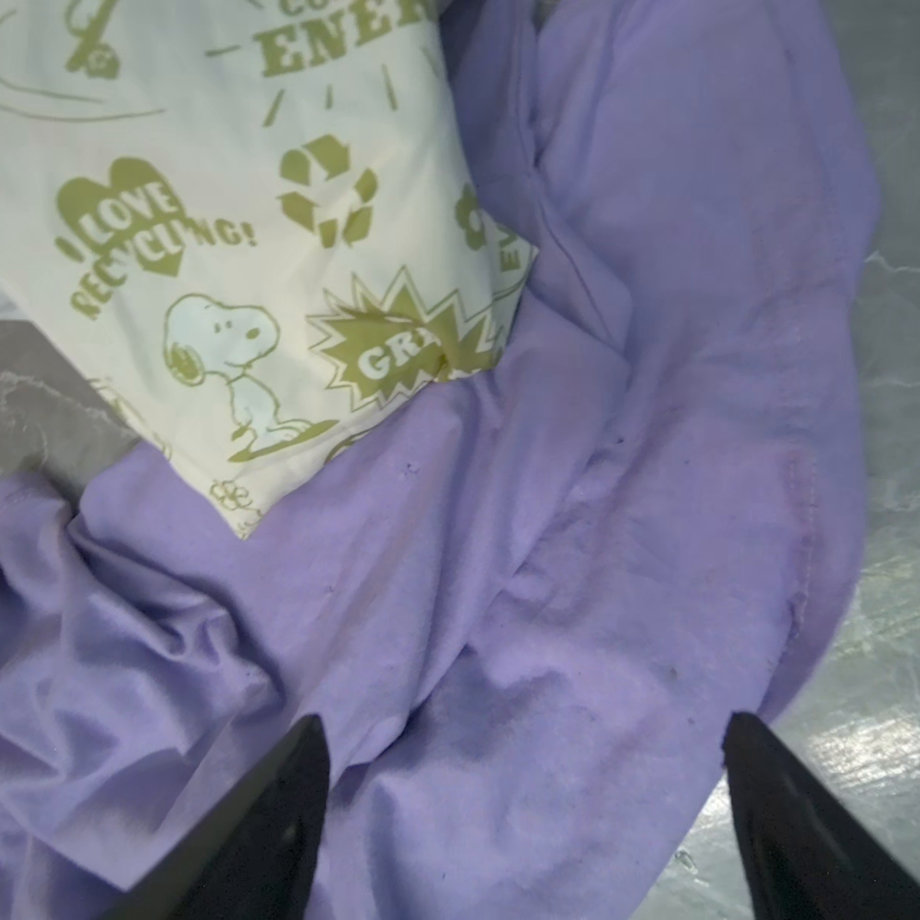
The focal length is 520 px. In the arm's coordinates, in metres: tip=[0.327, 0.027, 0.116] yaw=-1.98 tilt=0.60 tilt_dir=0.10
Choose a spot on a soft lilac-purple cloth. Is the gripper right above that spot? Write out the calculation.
Soft lilac-purple cloth: pixel (561, 573)
Going straight down, the gripper lands at: (605, 608)
Offset right in the image ≈ -0.017 m
Offset up in the image ≈ 0.010 m
Image right, in the arm's axes = (cos(yaw), sin(yaw)) = (cos(-1.98), sin(-1.98)) = (-0.398, -0.917)
Image up, in the arm's axes = (-sin(yaw), cos(yaw)) = (0.917, -0.398)
Move = offset right · image right + offset up · image up = -0.017 · (-0.398, -0.917) + 0.010 · (0.917, -0.398) = (0.016, 0.012) m
Goal = tip + move = (0.327, 0.027) + (0.016, 0.012) = (0.343, 0.039) m
Distance to move = √(0.016² + 0.012²) = 0.02000 m
Lined up (within 0.02 m)? 0.02000 ≥ 0.02, so no
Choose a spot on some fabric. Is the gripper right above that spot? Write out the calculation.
Fabric: pixel (198, 180)
Going straight down, the gripper lands at: (605, 608)
Offset right in the image ≈ -0.103 m
Offset up in the image ≈ 0.124 m
Image right, in the arm's axes = (cos(yaw), sin(yaw)) = (cos(-1.98), sin(-1.98)) = (-0.398, -0.917)
Image up, in the arm's axes = (-sin(yaw), cos(yaw)) = (0.917, -0.398)
Move = offset right · image right + offset up · image up = -0.103 · (-0.398, -0.917) + 0.124 · (0.917, -0.398) = (0.155, 0.045) m
Goal = tip + move = (0.327, 0.027) + (0.155, 0.045) = (0.482, 0.072) m
Distance to move = √(0.155² + 0.045²) = 0.161 m
Lined up (within 0.02 m)? 0.161 ≥ 0.02, so no
